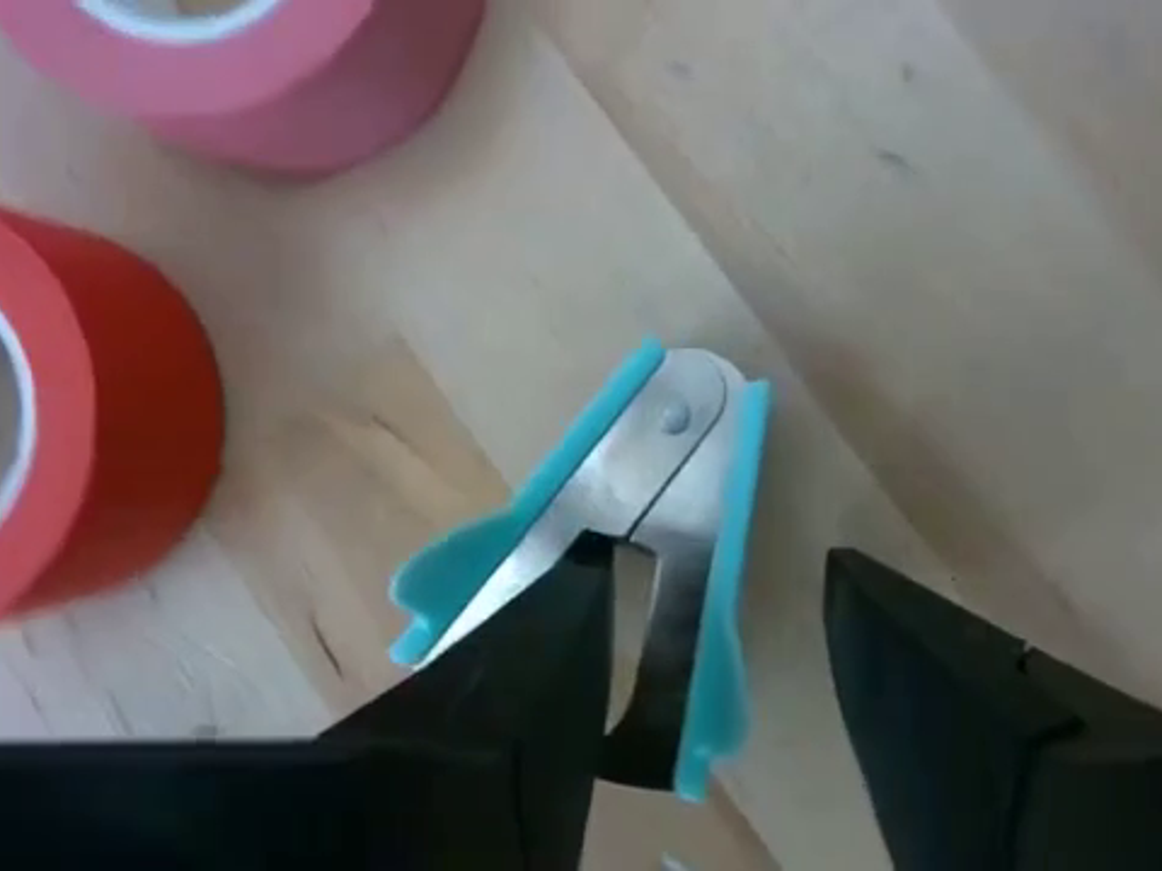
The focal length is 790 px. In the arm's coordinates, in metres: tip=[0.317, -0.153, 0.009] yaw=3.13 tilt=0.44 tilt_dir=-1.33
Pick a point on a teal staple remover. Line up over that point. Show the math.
Teal staple remover: at (645, 482)
Going straight down, the gripper lands at: (721, 580)
Error right in the image ≈ -0.009 m
Error up in the image ≈ 0.013 m
Image right, in the arm's axes = (cos(yaw), sin(yaw)) = (cos(3.13), sin(3.13)) = (-1.000, 0.012)
Image up, in the arm's axes = (-sin(yaw), cos(yaw)) = (-0.012, -1.000)
Move = error right · image right + error up · image up = -0.009 · (-1.000, 0.012) + 0.013 · (-0.012, -1.000) = (0.009, -0.013) m
Goal = tip + move = (0.317, -0.153) + (0.009, -0.013) = (0.326, -0.166) m
Distance to move = √(0.009² + (-0.013)²) = 0.016 m
Lined up before moving (within 0.02 m)? 0.016 < 0.02, so yes
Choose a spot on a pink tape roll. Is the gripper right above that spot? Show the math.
Pink tape roll: at (284, 85)
Going straight down, the gripper lands at: (721, 580)
Error right in the image ≈ -0.053 m
Error up in the image ≈ 0.062 m
Image right, in the arm's axes = (cos(yaw), sin(yaw)) = (cos(3.13), sin(3.13)) = (-1.000, 0.012)
Image up, in the arm's axes = (-sin(yaw), cos(yaw)) = (-0.012, -1.000)
Move = error right · image right + error up · image up = -0.053 · (-1.000, 0.012) + 0.062 · (-0.012, -1.000) = (0.052, -0.063) m
Goal = tip + move = (0.317, -0.153) + (0.052, -0.063) = (0.369, -0.216) m
Distance to move = √(0.052² + (-0.063)²) = 0.082 m
Lined up (within 0.02 m)? 0.082 ≥ 0.02, so no
